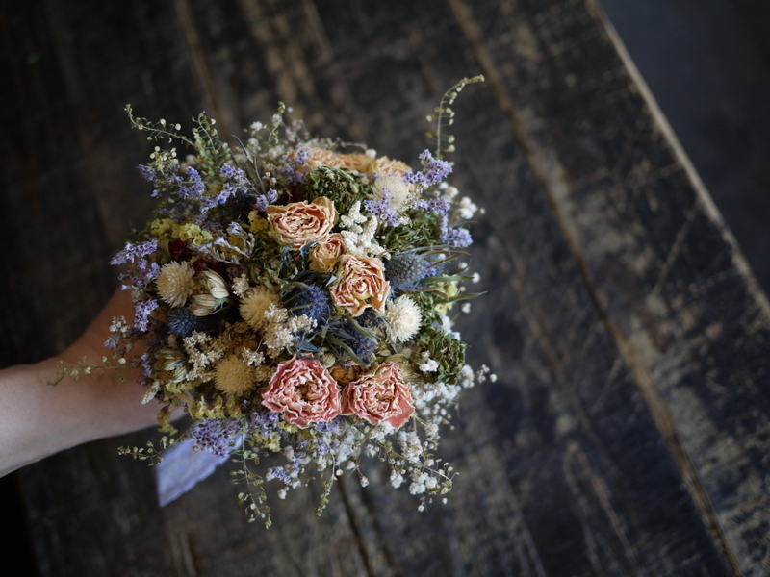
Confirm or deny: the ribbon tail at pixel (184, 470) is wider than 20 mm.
yes
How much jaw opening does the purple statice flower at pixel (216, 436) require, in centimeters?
2.6 cm
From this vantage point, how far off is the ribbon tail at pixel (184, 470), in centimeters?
54.9 cm
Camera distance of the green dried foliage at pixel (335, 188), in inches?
15.6 in
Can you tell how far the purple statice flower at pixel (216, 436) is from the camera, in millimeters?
398 mm
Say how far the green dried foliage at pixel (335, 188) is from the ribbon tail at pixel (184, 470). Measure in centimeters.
27.4 cm
